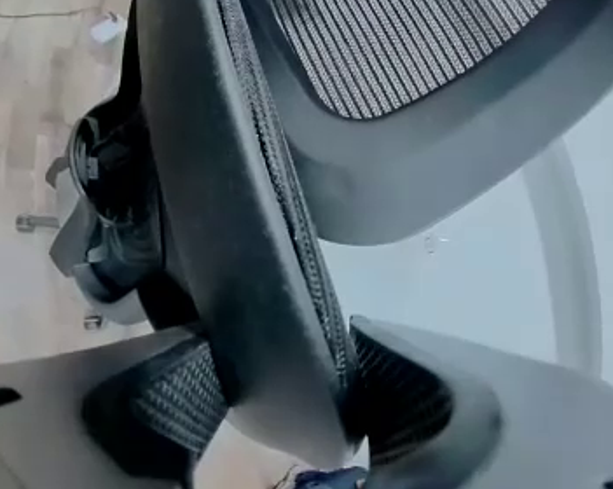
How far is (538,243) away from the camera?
81.0 centimetres

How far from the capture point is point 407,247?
2.856ft

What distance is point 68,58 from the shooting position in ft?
2.143

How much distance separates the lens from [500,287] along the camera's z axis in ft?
2.778

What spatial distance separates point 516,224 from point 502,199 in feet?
0.343

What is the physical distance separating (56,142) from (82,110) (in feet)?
0.567

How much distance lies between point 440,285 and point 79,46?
171.3 centimetres

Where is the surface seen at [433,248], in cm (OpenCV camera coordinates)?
(43.2, 2.6, 86.1)

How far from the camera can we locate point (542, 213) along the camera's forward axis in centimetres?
79.7

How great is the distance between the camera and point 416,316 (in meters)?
0.886

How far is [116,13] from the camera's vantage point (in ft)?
2.594

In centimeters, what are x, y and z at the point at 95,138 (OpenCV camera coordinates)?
(-23.9, -10.8, 22.9)

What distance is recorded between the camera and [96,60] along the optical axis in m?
0.749

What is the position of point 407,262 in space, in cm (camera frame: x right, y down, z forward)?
(34.0, 6.9, 87.5)

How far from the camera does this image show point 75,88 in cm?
69.6
